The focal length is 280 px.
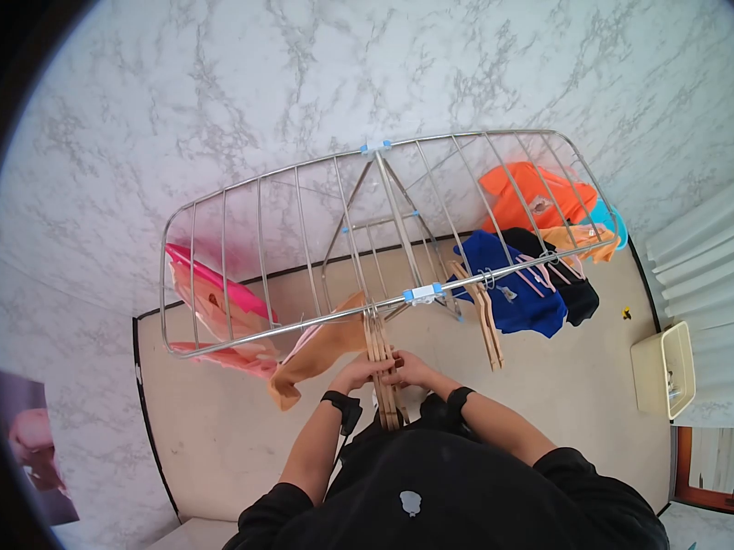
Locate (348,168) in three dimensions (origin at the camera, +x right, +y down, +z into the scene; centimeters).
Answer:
(-7.1, -34.9, 88.7)

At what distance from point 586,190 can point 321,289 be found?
1.37 m

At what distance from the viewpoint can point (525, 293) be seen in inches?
33.15

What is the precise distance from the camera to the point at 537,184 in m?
0.95

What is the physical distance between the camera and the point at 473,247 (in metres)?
0.82

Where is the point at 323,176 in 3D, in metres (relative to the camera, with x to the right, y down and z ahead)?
(-0.153, -0.332, 0.907)

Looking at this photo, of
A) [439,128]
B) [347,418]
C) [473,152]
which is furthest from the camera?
[473,152]

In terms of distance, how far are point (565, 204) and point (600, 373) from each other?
1.25 meters

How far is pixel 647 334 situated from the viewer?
4.423ft

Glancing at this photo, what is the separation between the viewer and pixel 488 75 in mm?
572

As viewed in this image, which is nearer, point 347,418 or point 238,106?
point 347,418

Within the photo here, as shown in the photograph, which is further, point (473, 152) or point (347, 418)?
point (473, 152)

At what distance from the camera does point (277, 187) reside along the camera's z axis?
2.971 feet

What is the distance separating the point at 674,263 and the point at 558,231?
145.1 cm

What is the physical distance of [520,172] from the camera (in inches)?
36.23

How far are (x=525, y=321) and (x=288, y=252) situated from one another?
1087mm

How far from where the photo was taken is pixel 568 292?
0.81m

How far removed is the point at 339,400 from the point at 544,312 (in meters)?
0.74

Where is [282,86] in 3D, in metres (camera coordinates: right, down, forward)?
(-0.219, -0.449, 0.544)

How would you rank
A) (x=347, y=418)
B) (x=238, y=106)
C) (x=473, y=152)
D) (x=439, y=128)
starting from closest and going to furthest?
(x=347, y=418)
(x=238, y=106)
(x=439, y=128)
(x=473, y=152)

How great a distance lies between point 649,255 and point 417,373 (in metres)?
2.15

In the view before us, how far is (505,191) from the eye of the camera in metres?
1.05
